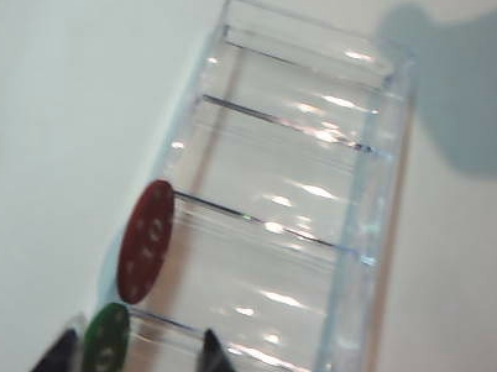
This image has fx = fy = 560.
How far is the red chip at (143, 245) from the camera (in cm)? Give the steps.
True span ≈ 3.7 cm
Opposite edges: (128, 303), (162, 180)
Span in the image = √((162 - 128)² + (303 - 180)²) = 128 px
Distance from the camera = focal length × true span / span in the image = 560 × 3.7 / 128 = 16.2 cm
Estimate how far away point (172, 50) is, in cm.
23.4
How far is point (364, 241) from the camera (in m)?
0.200
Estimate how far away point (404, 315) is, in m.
0.189
